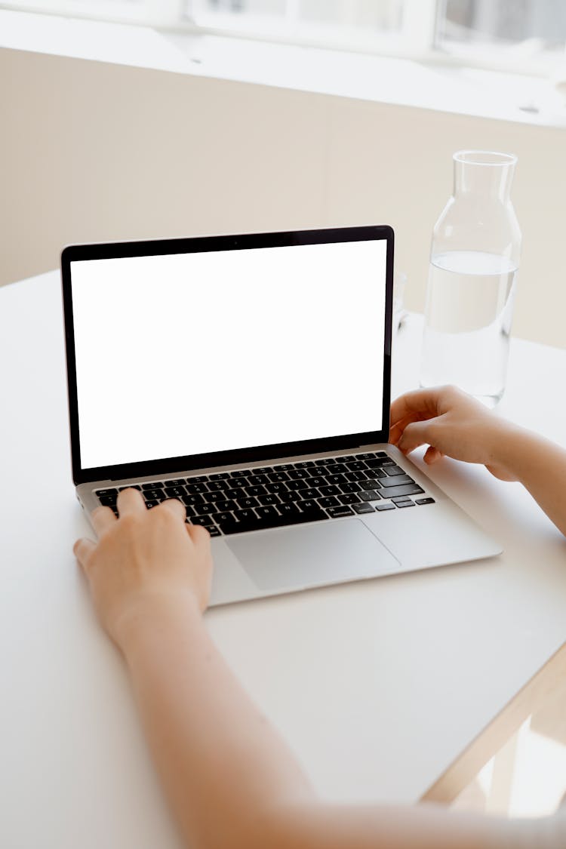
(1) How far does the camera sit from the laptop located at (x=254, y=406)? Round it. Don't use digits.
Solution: One hundred twenty centimetres
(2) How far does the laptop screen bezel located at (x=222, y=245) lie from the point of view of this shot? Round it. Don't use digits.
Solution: One hundred seventeen centimetres
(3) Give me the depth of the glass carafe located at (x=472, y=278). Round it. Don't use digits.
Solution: One hundred forty centimetres
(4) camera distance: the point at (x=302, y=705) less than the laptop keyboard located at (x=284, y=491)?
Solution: Yes
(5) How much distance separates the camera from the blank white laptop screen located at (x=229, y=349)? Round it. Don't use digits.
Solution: One hundred eighteen centimetres
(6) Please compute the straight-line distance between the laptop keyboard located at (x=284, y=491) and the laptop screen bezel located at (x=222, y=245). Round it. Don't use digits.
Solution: Twenty-one centimetres
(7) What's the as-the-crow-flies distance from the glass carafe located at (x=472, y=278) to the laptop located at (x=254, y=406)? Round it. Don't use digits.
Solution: Thirty-two centimetres
